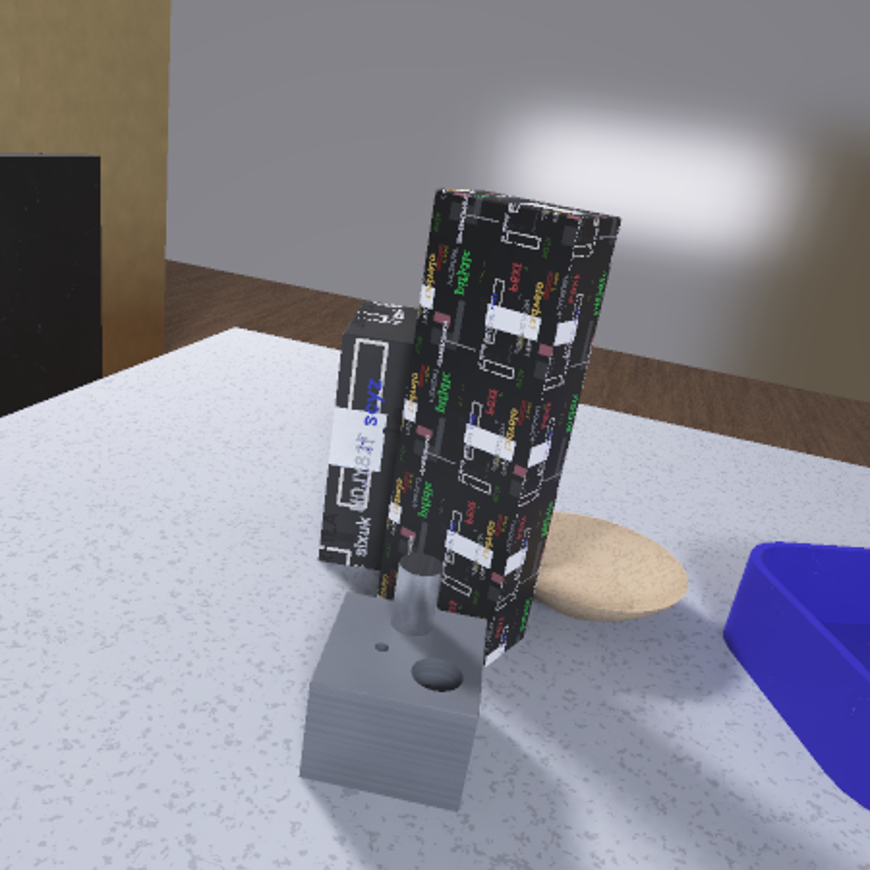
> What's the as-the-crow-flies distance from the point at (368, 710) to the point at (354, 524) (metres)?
about 0.155 m
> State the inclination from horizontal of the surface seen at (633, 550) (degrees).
about 46°
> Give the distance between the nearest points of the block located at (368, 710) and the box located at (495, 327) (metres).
about 0.026 m
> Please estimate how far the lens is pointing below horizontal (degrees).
about 21°
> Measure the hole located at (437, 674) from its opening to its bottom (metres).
about 0.012 m
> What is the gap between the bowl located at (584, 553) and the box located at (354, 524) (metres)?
about 0.048 m
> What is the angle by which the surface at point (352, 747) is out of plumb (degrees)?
about 0°
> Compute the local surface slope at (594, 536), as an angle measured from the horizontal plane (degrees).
about 45°
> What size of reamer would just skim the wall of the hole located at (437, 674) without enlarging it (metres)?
about 0.019 m
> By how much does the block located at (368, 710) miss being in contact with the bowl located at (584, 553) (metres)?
about 0.064 m
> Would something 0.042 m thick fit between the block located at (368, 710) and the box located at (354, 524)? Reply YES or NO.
YES
